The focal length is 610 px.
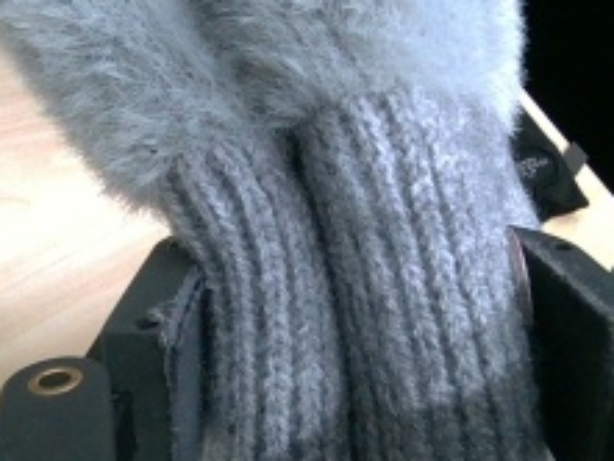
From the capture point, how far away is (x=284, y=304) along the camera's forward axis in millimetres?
80

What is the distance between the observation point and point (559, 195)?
468 mm

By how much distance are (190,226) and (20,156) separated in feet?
0.70

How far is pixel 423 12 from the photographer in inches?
3.30

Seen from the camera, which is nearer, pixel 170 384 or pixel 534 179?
pixel 170 384

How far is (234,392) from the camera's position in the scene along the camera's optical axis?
0.260ft

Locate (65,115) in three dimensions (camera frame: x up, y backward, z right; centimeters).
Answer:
(1.6, -8.5, -3.4)

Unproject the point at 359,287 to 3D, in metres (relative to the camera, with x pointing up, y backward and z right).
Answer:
(-0.008, -0.080, 0.007)

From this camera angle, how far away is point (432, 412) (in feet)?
0.25

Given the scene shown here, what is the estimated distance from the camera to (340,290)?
0.08 metres

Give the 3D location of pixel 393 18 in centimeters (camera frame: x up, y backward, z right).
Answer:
(2.9, -8.2, 1.2)

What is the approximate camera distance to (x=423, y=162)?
0.264 feet

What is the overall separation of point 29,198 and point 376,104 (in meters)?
0.22

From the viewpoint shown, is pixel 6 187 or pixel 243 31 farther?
pixel 6 187

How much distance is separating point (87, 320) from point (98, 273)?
22mm

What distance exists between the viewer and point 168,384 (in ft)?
0.23

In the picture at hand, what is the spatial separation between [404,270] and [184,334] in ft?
0.10

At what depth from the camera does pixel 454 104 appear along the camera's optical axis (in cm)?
8.5

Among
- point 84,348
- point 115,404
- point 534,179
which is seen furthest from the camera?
point 534,179

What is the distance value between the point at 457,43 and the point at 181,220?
4.7 cm

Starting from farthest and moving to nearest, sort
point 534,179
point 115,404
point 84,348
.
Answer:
point 534,179
point 84,348
point 115,404

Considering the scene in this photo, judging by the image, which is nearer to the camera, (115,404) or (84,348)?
(115,404)
